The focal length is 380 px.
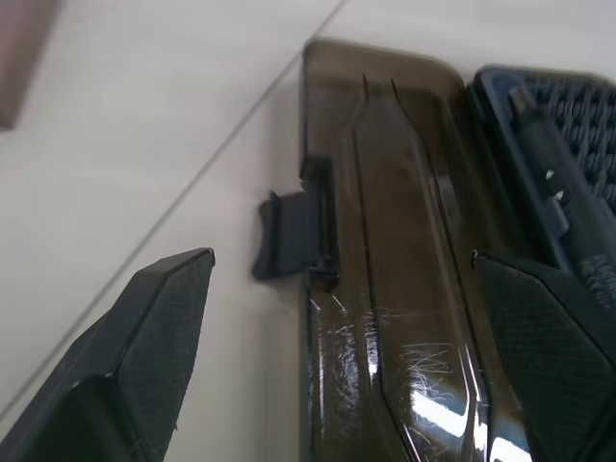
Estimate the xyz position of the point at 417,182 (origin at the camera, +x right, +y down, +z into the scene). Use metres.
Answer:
(0.046, -0.022, 0.161)

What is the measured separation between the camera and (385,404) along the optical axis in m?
0.113

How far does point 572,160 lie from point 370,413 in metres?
0.132

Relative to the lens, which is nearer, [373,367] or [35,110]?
[373,367]

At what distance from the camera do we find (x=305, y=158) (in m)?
0.150

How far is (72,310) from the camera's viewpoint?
126 millimetres

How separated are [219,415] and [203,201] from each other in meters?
0.081

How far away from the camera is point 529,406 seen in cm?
7.4

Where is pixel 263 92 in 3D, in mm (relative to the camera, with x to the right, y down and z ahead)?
(-23, -72, 195)

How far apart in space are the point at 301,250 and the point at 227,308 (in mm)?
32

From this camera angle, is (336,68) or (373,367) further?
(336,68)

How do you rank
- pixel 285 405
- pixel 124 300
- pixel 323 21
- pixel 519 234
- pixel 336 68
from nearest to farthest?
pixel 124 300 < pixel 285 405 < pixel 519 234 < pixel 336 68 < pixel 323 21

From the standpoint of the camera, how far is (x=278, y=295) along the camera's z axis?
0.443ft

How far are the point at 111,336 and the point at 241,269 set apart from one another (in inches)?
3.10

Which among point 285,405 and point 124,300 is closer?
point 124,300

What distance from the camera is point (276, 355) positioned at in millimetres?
123

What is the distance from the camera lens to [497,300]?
0.297ft

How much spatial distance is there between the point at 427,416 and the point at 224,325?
2.73 inches

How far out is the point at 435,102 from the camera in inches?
7.51

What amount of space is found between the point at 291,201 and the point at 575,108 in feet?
0.488

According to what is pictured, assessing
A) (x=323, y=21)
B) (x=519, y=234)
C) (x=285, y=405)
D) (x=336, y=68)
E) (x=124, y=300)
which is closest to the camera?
(x=124, y=300)

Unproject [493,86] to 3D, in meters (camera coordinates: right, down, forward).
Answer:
(0.091, -0.073, 0.186)

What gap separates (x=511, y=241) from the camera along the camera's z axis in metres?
0.147
